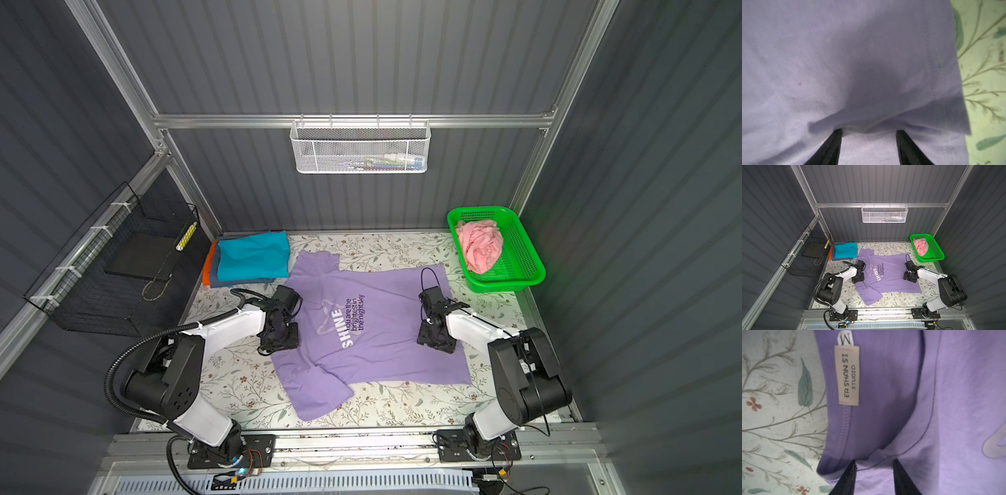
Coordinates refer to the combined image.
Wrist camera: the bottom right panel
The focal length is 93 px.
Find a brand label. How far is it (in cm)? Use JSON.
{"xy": [849, 375], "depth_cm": 7.1}
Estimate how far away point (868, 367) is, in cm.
7.0
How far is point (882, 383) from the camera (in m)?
0.073
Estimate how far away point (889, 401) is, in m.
0.077
